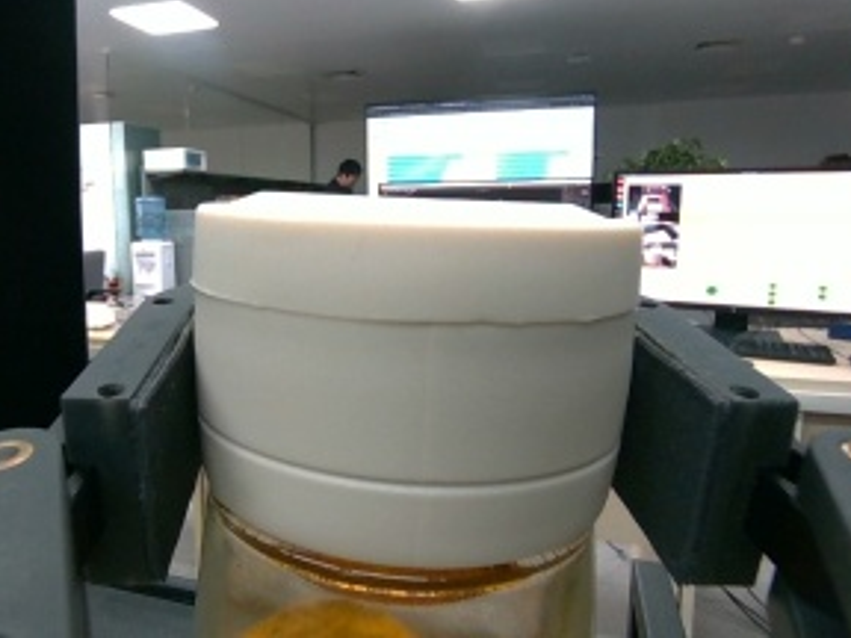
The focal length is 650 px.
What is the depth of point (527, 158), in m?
3.688
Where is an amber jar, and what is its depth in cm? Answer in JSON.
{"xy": [409, 329], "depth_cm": 6.4}
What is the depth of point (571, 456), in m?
0.072
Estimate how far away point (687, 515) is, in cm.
7.4
